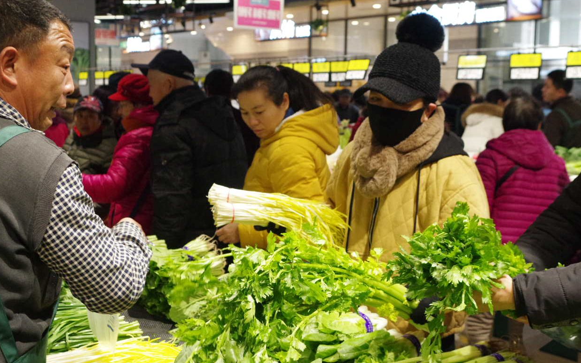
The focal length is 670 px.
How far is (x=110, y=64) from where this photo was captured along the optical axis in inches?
486

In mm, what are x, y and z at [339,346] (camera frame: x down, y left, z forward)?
(471, -139, 1907)

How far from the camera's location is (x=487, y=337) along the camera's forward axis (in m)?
4.65

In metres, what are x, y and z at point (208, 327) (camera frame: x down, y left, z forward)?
(0.41, 0.23, 1.84)

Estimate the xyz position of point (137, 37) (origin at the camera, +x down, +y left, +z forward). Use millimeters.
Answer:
(-3647, 3895, 17005)

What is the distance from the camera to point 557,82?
7.34m

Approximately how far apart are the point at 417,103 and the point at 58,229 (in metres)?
1.49

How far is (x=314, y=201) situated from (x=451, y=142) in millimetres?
818

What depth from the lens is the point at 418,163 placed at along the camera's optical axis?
260 centimetres

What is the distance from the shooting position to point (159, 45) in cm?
1717

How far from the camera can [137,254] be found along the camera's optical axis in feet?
6.08

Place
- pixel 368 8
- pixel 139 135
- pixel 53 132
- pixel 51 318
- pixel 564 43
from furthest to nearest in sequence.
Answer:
pixel 368 8
pixel 564 43
pixel 53 132
pixel 139 135
pixel 51 318

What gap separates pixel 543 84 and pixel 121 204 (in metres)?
8.59

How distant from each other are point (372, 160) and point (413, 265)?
2.93ft

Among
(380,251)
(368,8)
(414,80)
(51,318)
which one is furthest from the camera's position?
(368,8)

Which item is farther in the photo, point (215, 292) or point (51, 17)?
point (215, 292)

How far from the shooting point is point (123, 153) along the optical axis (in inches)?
158

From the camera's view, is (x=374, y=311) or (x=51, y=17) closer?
(x=51, y=17)

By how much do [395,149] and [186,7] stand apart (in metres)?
15.6

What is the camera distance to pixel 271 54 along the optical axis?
17.3 metres

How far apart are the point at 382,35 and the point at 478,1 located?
110 inches

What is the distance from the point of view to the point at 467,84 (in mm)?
7784

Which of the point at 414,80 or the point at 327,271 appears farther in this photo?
the point at 414,80
